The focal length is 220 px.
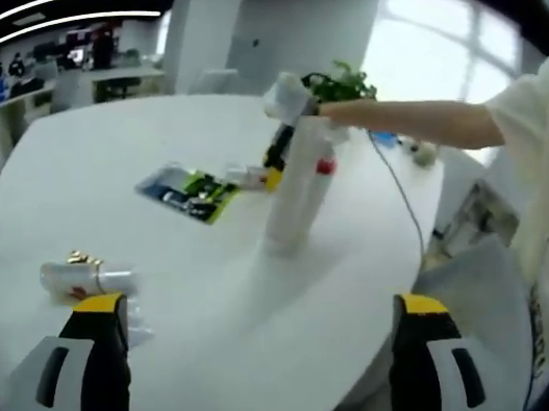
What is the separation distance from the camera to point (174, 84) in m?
2.294

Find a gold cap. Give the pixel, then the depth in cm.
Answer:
(79, 258), 19.4 cm

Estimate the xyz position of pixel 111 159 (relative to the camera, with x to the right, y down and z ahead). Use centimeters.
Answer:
(-35.1, -9.7, 37.9)

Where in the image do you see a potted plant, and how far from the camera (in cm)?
(341, 83), 87.5 cm

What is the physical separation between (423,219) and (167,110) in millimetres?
930

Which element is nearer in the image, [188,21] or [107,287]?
[107,287]

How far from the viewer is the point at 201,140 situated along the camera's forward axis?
1.785 feet

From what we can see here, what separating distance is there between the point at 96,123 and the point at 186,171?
0.466 metres

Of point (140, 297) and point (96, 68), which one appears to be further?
point (96, 68)

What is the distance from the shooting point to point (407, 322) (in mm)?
74

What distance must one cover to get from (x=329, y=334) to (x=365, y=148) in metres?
0.869

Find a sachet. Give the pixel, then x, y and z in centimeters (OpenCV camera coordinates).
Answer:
(189, 190), at (-14.7, -2.5, 36.3)

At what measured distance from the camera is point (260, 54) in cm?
277.1

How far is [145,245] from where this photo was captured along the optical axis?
0.253 metres

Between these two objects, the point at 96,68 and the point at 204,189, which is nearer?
the point at 204,189

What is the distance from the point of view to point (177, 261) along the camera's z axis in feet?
0.820

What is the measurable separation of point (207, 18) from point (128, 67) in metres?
1.481

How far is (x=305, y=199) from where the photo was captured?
10.65 inches

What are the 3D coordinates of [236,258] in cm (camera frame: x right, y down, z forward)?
(-4.9, 7.0, 28.2)

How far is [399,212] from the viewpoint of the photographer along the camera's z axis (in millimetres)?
498

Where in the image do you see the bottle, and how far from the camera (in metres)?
(248, 174), 0.395 metres
